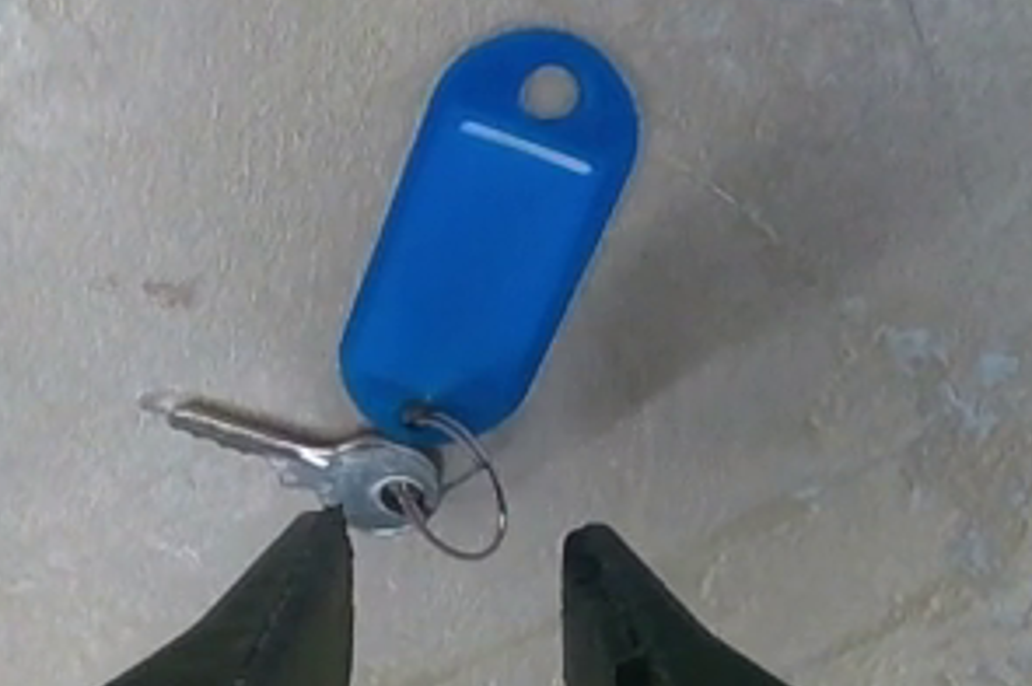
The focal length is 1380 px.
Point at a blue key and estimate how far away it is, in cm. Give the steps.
Location: (522, 155)
Edges: (394, 199), (582, 274)
Size in the image = √((582 - 394)² + (274 - 199)²) = 202 px
Actual size ≈ 2.1 cm
Depth = focal length · actual size / size in the image = 1380 · 2.1 / 202 = 14.3 cm
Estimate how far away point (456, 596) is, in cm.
17.3
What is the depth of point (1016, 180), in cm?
14.5
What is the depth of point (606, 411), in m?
0.159
